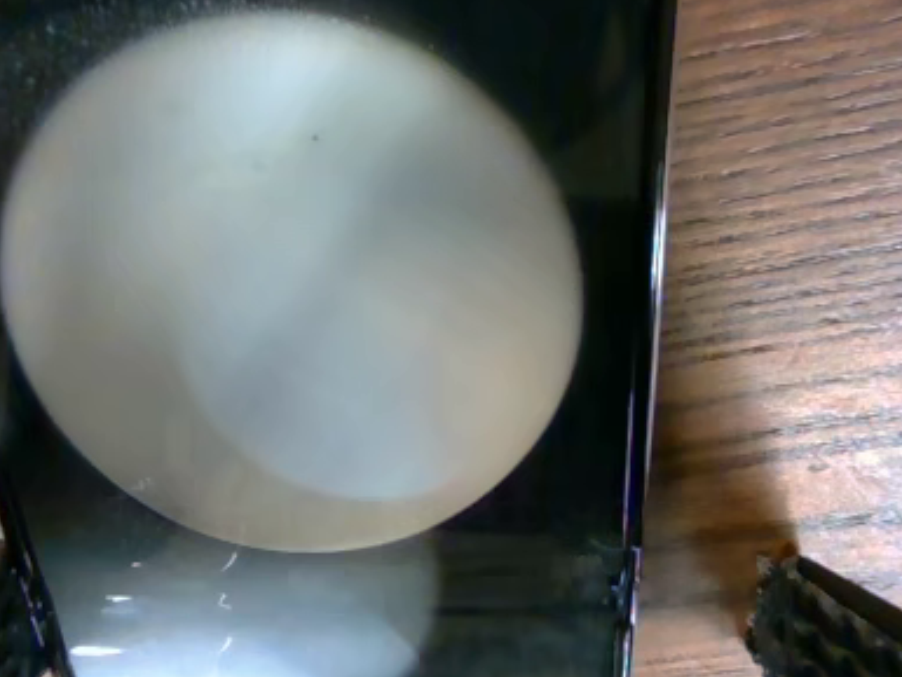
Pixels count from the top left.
> To center the phone at <432, 631> on the gripper's axis, what sideways and vertical motion is required? [centimetres]
right by 0.2 centimetres / down by 0.7 centimetres
